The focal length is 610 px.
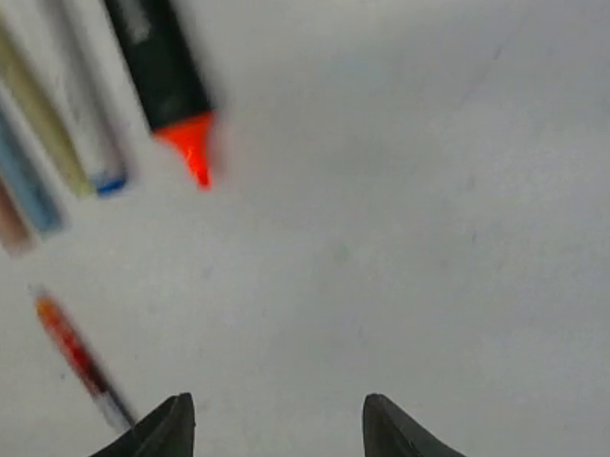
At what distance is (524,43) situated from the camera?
22.9cm

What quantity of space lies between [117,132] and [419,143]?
12.6 centimetres

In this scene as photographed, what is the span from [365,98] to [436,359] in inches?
4.68

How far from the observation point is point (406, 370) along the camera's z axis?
0.903 ft

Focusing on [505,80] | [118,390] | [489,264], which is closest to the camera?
[505,80]

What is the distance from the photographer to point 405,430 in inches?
4.46

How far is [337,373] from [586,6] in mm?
177

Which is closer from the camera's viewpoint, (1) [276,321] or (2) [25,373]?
(1) [276,321]

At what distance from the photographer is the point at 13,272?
0.948 feet

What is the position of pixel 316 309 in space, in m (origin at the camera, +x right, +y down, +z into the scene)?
(0.005, 0.037, 0.272)

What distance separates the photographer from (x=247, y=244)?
0.876 ft

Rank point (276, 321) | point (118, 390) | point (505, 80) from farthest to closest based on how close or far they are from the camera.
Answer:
point (118, 390)
point (276, 321)
point (505, 80)

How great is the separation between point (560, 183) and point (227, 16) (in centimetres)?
14.4

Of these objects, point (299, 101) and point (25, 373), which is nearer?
point (299, 101)

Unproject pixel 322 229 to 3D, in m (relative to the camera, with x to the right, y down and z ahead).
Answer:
(0.007, 0.001, 0.260)

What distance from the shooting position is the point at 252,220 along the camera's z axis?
26.3 cm

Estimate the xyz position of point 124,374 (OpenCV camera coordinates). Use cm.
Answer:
(-9.2, 7.4, 29.8)

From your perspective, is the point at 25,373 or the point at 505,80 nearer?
the point at 505,80

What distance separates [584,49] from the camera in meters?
0.226

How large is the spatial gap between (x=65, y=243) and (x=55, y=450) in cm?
12.7

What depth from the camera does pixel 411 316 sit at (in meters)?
0.267

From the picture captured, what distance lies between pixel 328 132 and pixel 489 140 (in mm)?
63

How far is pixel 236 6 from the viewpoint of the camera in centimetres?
23.8
